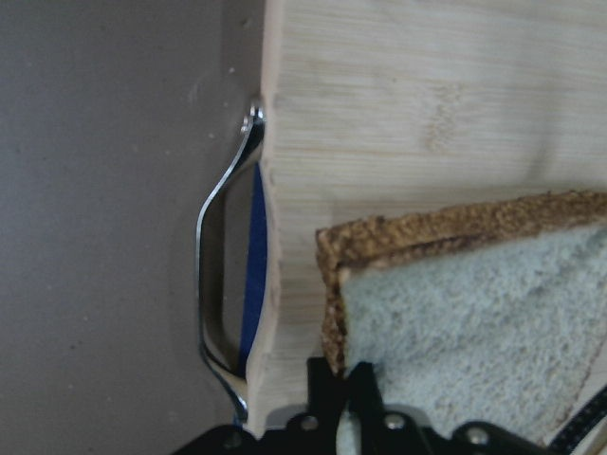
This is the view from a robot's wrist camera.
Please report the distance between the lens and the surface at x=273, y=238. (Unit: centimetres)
Roughly 13.6 centimetres.
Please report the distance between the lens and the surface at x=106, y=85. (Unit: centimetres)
11.5 centimetres.
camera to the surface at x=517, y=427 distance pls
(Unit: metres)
The camera is 0.177 metres from the surface at x=517, y=427.
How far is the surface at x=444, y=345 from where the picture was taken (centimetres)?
That's 14.3 centimetres.
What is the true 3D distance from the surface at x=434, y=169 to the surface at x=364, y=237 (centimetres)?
approx 3.2 centimetres
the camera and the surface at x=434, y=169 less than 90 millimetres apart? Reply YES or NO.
NO.
